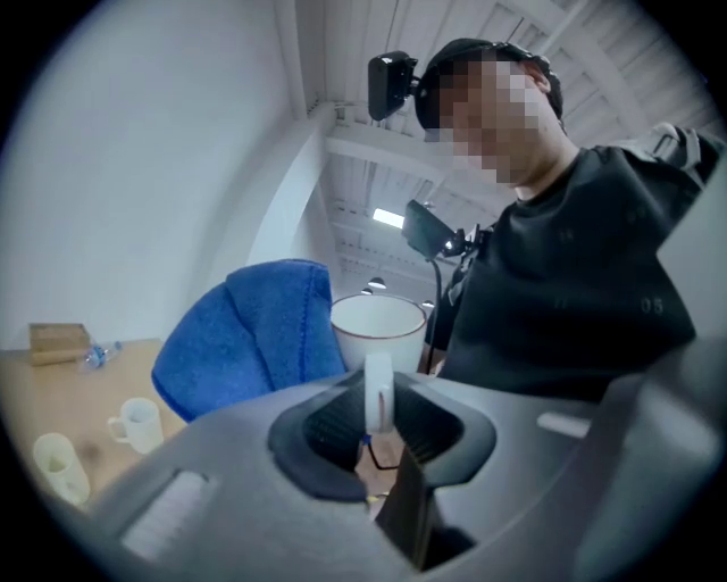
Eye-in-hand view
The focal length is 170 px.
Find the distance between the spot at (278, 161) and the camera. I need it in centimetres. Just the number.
99.0
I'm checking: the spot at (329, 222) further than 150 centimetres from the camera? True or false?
True
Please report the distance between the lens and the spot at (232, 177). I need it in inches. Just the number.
30.2
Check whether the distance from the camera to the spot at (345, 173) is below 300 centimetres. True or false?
True
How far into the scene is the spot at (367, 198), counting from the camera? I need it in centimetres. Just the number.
268.6
